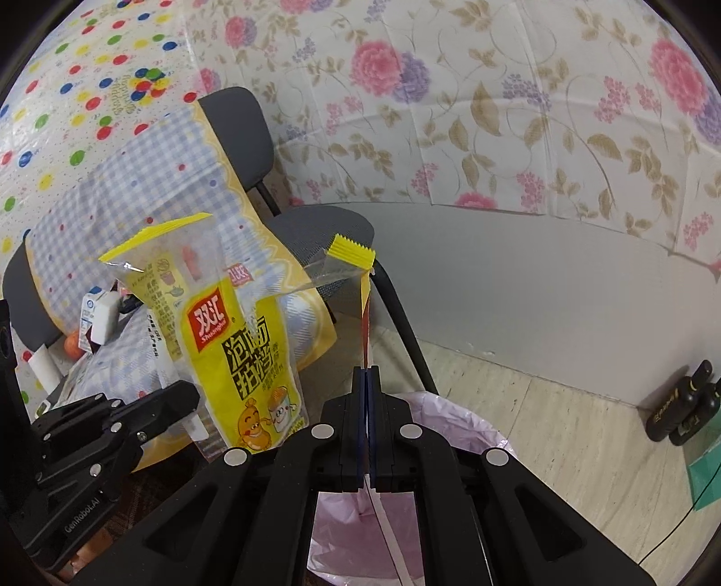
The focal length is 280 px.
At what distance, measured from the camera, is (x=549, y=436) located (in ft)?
1.52

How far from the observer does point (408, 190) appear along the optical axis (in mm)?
497

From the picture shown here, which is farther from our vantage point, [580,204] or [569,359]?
[569,359]

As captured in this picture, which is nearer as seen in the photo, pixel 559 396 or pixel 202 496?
pixel 202 496

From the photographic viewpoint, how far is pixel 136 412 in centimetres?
9.4

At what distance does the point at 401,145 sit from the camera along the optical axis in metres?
0.44

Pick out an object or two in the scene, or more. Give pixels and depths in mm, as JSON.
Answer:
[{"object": "thin pink bin liner", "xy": [455, 422], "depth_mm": 318}]

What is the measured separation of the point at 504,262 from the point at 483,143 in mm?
219

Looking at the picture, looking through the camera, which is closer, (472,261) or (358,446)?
(358,446)

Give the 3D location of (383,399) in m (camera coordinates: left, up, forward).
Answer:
(-0.007, -0.034, 0.099)

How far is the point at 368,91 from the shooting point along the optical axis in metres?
0.39

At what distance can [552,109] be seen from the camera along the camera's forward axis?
0.783ft

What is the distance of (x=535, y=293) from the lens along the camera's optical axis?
45.3 cm

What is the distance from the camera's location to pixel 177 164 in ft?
1.42

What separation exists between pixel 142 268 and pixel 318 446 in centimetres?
11.8

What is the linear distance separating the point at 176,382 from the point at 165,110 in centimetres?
92.1

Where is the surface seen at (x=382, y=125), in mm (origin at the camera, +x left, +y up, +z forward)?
(-35, 329, 427)

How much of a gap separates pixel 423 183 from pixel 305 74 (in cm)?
35.3
